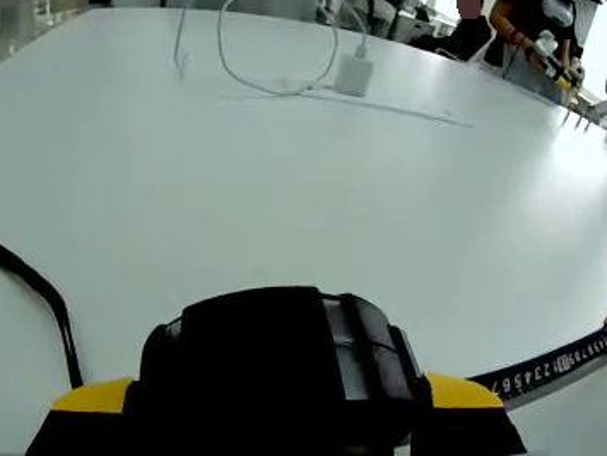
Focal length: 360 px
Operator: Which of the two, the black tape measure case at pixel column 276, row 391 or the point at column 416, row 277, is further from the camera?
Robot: The point at column 416, row 277.
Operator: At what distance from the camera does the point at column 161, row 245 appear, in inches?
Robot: 8.0in.
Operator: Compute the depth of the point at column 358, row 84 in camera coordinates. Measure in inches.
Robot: 18.1in.
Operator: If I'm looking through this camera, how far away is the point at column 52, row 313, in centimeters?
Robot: 14.7cm.
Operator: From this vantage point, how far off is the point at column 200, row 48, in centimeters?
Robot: 52.7cm.
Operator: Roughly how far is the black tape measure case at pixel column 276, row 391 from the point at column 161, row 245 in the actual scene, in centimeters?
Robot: 15.2cm.
